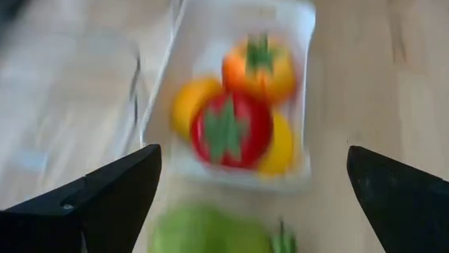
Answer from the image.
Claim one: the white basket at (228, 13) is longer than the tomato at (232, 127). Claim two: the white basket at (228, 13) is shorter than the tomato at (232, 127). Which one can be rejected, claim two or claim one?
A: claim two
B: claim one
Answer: A
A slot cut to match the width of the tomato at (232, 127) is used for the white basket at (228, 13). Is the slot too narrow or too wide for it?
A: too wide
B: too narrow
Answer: B
